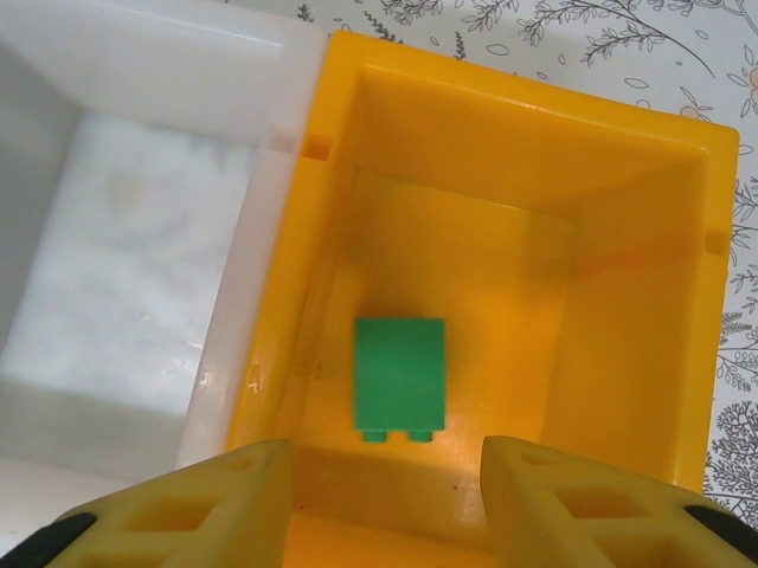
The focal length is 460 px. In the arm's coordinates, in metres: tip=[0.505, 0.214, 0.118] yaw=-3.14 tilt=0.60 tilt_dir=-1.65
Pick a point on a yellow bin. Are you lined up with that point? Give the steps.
Yellow bin: at (663, 296)
Going straight down, the gripper lands at: (376, 421)
Gap right in the picture ≈ 0.085 m
Gap up in the picture ≈ 0.037 m
Picture right, in the arm's axes = (cos(yaw), sin(yaw)) = (cos(-3.14), sin(-3.14)) = (-1.000, -0.002)
Picture up, in the arm's axes = (-sin(yaw), cos(yaw)) = (0.002, -1.000)
Move = gap right × picture right + gap up × picture up = 0.085 × (-1.000, -0.002) + 0.037 × (0.002, -1.000) = (-0.085, -0.037) m
Target = tip + move = (0.505, 0.214) + (-0.085, -0.037) = (0.420, 0.177) m
Distance to move = √((-0.085)² + (-0.037)²) = 0.093 m
Lined up (within 0.02 m)? 0.093 ≥ 0.02, so no
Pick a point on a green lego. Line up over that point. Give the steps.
Green lego: at (403, 378)
Going straight down, the gripper lands at: (376, 421)
Gap right in the picture ≈ 0.009 m
Gap up in the picture ≈ 0.014 m
Picture right, in the arm's axes = (cos(yaw), sin(yaw)) = (cos(-3.14), sin(-3.14)) = (-1.000, -0.002)
Picture up, in the arm's axes = (-sin(yaw), cos(yaw)) = (0.002, -1.000)
Move = gap right × picture right + gap up × picture up = 0.009 × (-1.000, -0.002) + 0.014 × (0.002, -1.000) = (-0.009, -0.014) m
Target = tip + move = (0.505, 0.214) + (-0.009, -0.014) = (0.496, 0.200) m
Distance to move = √((-0.009)² + (-0.014)²) = 0.017 m
Lined up to begin with (within 0.02 m)? 0.017 < 0.02, so yes
